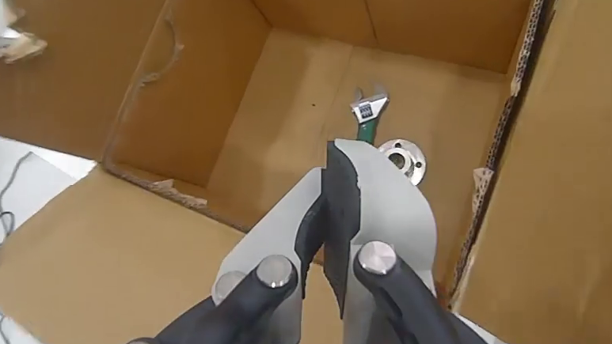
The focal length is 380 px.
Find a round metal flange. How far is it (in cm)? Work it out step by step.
Position in the image: (410, 160)
Endpoints: (390, 140), (424, 174)
Span in the image = sqrt((424 - 390)**2 + (174 - 140)**2) = 48 px
Physical span ~ 5.0 cm
Depth = focal length * physical span / span in the image = 380 * 5.0 / 48 = 39.6 cm
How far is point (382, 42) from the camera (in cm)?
41.4
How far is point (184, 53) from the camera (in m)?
0.359
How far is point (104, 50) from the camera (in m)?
0.283
